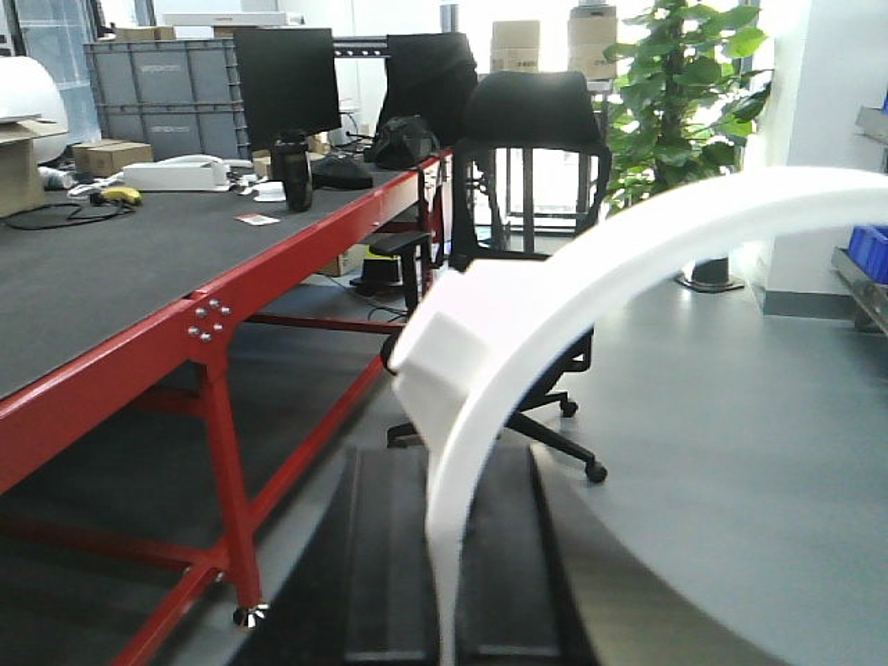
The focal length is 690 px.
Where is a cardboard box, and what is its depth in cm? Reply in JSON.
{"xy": [516, 38], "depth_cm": 313.4}
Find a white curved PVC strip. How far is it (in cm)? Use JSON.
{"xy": [494, 322], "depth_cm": 9.0}
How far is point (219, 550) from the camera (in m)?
1.511
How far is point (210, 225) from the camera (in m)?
1.694
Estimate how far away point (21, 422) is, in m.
0.923
